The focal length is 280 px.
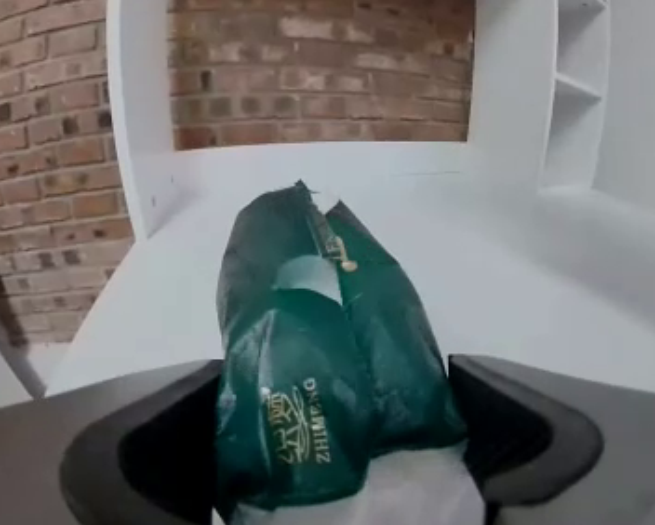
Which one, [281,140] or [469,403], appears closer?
[469,403]

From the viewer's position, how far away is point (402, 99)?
0.634m

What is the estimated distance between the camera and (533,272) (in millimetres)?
270

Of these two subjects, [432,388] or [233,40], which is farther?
[233,40]

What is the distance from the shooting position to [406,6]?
506mm

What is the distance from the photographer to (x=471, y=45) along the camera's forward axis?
0.601 meters

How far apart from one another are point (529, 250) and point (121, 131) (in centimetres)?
51.2

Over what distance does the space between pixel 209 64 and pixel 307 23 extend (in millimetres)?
236

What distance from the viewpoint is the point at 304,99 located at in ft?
1.864

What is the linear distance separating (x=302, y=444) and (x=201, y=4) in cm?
70.0

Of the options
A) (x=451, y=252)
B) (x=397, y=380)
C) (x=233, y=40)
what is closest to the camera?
(x=397, y=380)

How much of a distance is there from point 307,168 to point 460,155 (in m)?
0.419

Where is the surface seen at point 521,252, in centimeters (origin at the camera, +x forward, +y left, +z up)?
(31.2, -24.5, 0.6)

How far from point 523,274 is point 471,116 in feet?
1.813

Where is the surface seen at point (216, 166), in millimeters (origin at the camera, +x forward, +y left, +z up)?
(510, 220, 183)

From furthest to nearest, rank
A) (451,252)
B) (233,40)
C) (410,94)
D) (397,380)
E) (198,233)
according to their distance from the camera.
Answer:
1. (410,94)
2. (233,40)
3. (198,233)
4. (451,252)
5. (397,380)

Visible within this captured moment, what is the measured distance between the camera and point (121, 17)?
19.5 centimetres

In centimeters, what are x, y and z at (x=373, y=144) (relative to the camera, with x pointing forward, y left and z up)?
(58.5, -10.2, 26.4)

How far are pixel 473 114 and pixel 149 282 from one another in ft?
2.536

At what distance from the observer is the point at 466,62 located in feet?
2.047

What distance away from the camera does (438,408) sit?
92 mm

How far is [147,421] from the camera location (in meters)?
0.066
